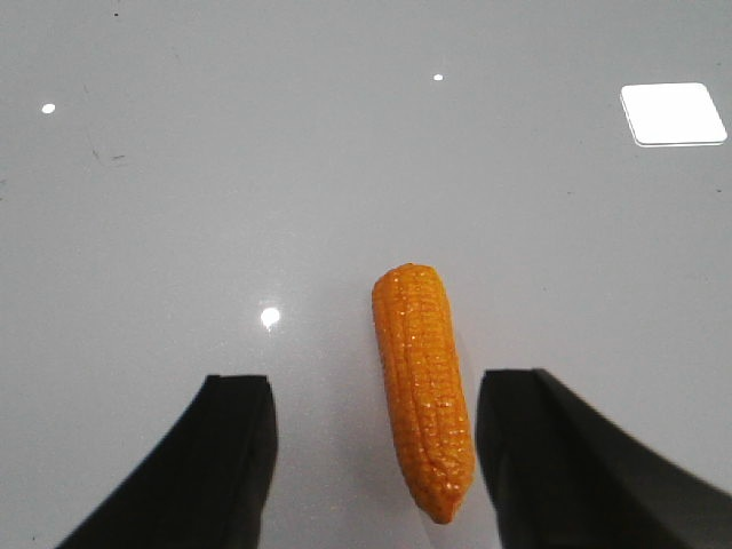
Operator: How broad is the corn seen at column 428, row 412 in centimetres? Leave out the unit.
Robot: 3.8
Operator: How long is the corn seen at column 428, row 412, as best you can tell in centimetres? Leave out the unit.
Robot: 13.4
